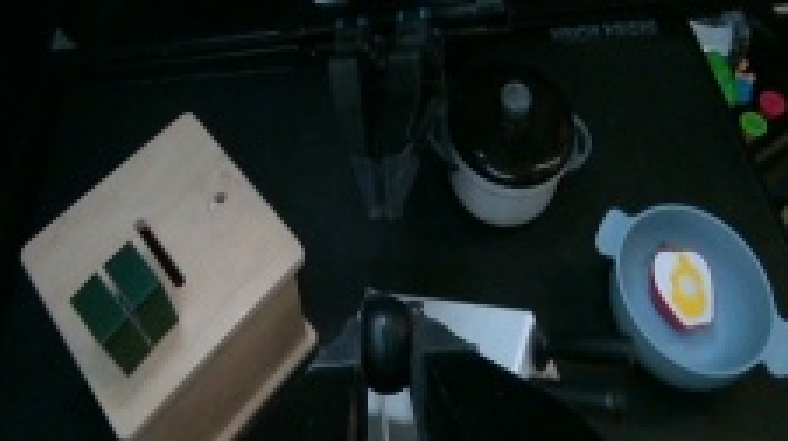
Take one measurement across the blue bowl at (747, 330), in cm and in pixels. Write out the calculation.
Real size ~ 12.2 cm
Edges: (614, 315), (763, 277)
Apparent size = sqrt((763 - 614)**2 + (315 - 277)**2) = 154 px
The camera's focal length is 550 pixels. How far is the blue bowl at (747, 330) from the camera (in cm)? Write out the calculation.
Depth = focal length * real size / apparent size = 550 * 12.2 / 154 = 43.6 cm
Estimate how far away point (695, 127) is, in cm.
57.0
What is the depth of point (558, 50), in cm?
62.0
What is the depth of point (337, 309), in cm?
48.7
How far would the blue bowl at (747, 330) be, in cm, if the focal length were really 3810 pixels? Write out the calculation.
Depth = focal length * real size / apparent size = 3810 * 12.2 / 154 = 301.8 cm
